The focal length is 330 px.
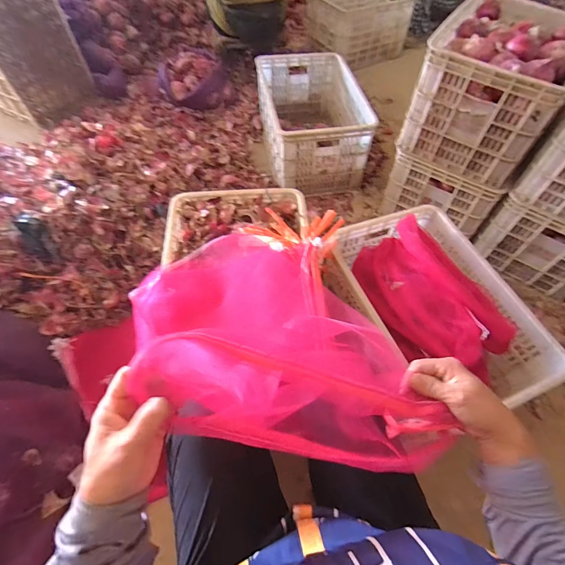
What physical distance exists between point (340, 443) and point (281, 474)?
0.201 metres

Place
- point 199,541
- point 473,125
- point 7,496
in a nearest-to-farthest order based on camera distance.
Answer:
point 199,541, point 7,496, point 473,125

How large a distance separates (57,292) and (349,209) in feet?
3.221

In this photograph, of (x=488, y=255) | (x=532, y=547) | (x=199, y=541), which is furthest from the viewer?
(x=488, y=255)

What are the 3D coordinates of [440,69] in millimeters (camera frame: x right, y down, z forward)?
(407, -547, 819)

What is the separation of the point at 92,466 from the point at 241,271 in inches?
19.21

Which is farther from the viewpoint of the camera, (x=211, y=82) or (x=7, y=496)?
(x=211, y=82)

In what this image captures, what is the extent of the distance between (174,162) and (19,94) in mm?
844

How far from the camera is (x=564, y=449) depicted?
2.745 feet

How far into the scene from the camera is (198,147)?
4.349 ft

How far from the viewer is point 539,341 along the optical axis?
2.296ft

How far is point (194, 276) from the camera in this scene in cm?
74.6

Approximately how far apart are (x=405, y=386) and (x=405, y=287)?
1.391ft

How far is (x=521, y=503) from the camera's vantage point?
1.106 feet

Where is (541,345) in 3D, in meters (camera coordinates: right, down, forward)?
(0.587, 0.143, 0.698)

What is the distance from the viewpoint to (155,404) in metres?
0.312

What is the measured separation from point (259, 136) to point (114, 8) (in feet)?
3.983

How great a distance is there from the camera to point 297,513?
0.442 metres

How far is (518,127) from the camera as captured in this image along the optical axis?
2.640 ft

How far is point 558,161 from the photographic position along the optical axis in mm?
804

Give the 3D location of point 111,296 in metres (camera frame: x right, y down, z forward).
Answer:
(-0.446, 0.037, 0.890)

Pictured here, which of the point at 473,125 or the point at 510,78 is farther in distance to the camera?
the point at 473,125
